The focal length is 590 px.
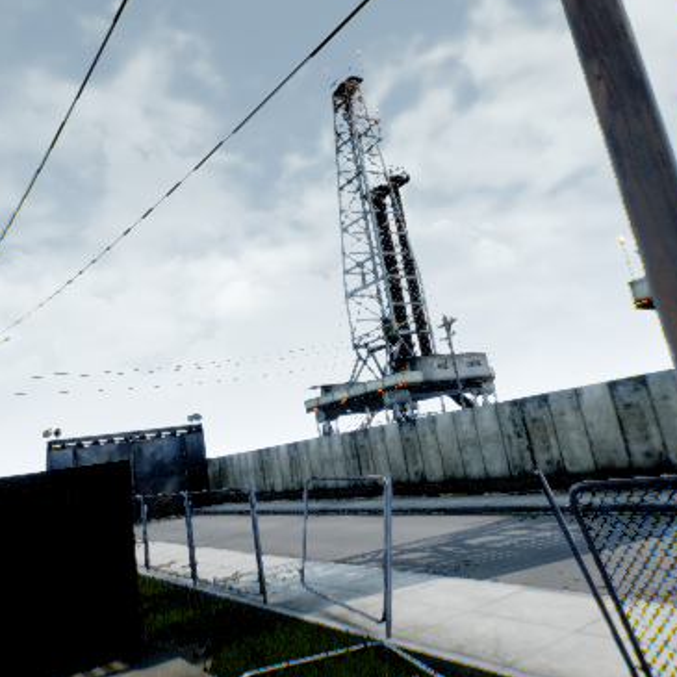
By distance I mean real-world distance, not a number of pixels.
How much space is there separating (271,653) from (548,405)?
1611 centimetres

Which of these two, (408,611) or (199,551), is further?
(199,551)

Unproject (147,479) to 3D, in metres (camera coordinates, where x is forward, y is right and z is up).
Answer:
(43.32, -13.90, -10.10)

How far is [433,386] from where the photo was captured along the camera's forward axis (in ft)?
148

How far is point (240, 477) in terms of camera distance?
43.4 metres

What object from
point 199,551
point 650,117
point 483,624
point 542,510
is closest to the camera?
point 650,117

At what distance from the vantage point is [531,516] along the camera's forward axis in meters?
18.6

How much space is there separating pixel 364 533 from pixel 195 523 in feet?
55.1

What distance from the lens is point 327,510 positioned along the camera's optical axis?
94.4 feet

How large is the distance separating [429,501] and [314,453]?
1137 centimetres

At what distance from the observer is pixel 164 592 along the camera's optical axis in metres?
14.5

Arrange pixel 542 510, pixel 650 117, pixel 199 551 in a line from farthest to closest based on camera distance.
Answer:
pixel 199 551 → pixel 542 510 → pixel 650 117

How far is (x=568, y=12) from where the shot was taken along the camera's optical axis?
7.95ft

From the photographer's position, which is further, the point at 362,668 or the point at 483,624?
the point at 483,624

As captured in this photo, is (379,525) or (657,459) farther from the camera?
(379,525)

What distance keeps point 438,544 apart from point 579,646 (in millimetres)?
9215

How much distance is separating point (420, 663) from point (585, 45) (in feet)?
23.6

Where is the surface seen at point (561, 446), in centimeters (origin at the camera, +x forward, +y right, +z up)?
(2177, 789, -377)

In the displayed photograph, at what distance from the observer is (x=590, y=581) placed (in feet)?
18.8

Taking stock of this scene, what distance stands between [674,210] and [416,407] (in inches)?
2140

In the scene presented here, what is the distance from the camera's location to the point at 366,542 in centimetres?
1850

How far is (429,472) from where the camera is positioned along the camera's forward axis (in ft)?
89.7

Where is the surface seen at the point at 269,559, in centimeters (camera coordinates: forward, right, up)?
(1689, -194, -608)
